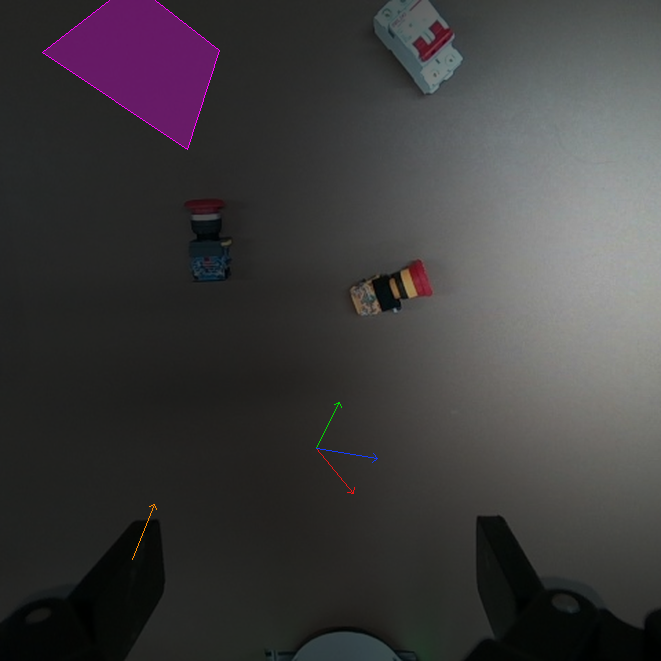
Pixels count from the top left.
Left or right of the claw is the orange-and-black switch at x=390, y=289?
Right.
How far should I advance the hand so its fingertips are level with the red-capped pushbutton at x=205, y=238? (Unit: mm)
Roughly 370 mm.
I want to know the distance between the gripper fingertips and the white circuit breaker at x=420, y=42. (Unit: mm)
Roughly 404 mm.
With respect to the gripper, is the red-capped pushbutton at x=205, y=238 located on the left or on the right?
Left.
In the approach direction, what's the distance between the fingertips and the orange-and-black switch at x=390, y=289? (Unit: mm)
Roughly 368 mm.
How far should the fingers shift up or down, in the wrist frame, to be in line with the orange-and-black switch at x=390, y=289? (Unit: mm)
Up: 59 mm.
